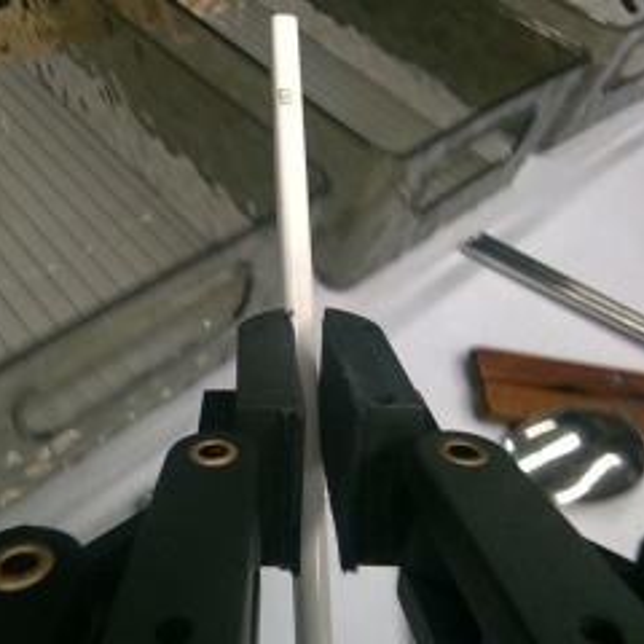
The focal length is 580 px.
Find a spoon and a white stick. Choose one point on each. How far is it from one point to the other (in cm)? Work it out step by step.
Spoon: pixel (578, 449), depth ≈ 21.6 cm
White stick: pixel (288, 105), depth ≈ 14.4 cm
Gap in the image plane ≈ 15.1 cm
Depth gap = 21.6 - 14.4 = 7.2 cm
Distance = √(gap in the image plane² + depth gap²) = √(15.1² + 7.2²) = 16.7 cm
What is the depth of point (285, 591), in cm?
18.7
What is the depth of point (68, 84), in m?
0.300
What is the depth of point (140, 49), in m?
0.239
